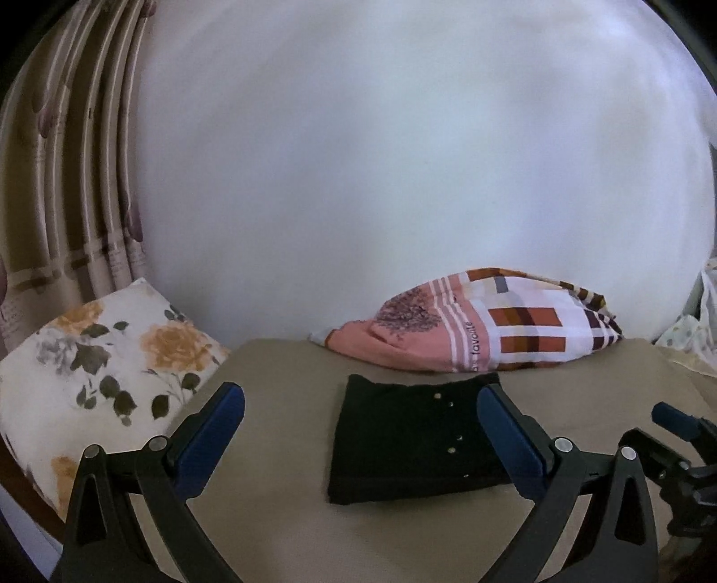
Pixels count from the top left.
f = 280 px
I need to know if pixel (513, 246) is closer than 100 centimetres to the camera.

yes

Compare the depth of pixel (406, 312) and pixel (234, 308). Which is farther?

pixel (234, 308)

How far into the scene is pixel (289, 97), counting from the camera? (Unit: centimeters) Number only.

53.7

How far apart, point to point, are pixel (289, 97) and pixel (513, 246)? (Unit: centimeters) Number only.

66.7

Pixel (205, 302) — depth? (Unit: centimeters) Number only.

81.7

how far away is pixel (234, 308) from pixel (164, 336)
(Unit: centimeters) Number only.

29.6

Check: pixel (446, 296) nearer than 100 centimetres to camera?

yes

